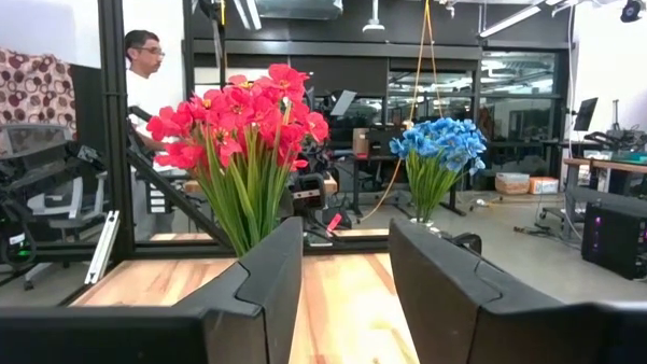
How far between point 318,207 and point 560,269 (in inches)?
117.03

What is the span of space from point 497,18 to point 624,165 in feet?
9.648

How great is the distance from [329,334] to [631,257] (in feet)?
10.358

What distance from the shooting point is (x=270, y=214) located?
336 millimetres

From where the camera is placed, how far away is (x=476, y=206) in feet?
16.150

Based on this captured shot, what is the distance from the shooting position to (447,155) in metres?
0.585

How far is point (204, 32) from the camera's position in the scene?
359.8 cm

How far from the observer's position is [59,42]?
121.92 inches

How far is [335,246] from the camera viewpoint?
790 millimetres

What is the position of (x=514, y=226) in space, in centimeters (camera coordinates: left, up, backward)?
(-217.4, -50.9, -399.9)

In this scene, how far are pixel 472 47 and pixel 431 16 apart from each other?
785mm

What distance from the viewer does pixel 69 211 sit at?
2426 mm

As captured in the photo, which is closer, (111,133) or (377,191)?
(111,133)

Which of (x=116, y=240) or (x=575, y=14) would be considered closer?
(x=116, y=240)

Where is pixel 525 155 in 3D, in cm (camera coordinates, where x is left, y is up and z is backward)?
(-327.1, 42.8, -564.0)

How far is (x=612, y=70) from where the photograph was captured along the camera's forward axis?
4790 millimetres

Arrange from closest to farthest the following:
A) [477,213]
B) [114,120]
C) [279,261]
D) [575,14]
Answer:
[279,261] → [114,120] → [477,213] → [575,14]

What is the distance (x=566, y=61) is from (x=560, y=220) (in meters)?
2.846

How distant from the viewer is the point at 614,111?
4494 millimetres

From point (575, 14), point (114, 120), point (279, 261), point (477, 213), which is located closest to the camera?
point (279, 261)

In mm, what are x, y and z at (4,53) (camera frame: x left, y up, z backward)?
(2591, 1044, -2775)

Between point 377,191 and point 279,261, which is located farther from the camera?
point 377,191

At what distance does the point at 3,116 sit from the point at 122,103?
2987 mm
